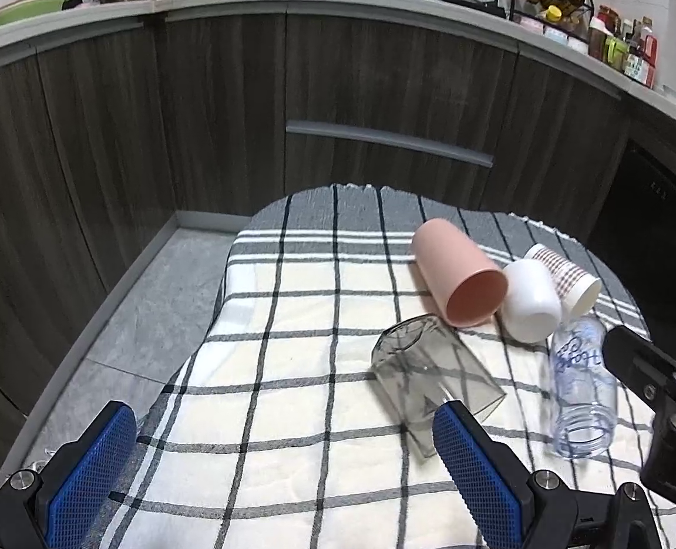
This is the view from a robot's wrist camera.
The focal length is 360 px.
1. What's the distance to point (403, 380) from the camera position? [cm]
Approximately 25.2 cm.
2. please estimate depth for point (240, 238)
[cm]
I'd estimate 42.2 cm.
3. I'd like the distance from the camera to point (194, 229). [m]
Estimated at 1.240 m.
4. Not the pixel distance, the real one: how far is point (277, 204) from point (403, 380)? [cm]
roughly 32.6 cm
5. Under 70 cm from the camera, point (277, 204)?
Yes.
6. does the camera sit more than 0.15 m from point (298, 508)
Yes.
